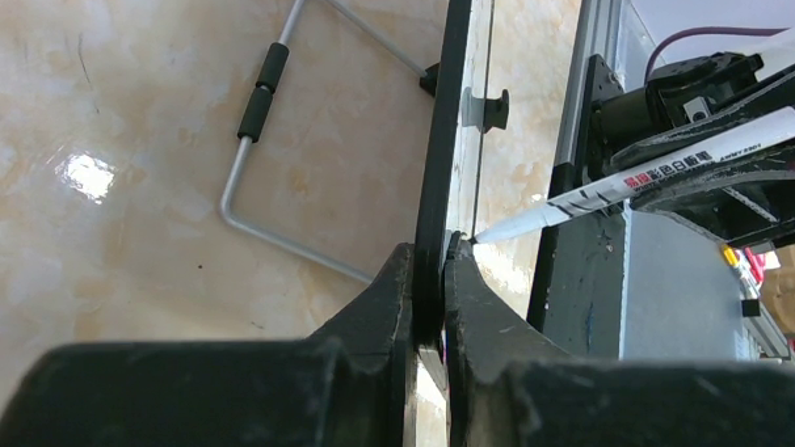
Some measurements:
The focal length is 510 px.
Along the gripper's pointing direction, the white marker at (782, 125) lies ahead of the fingertips by 47 mm.
In this image, the white marker at (782, 125) sits on the gripper's right.
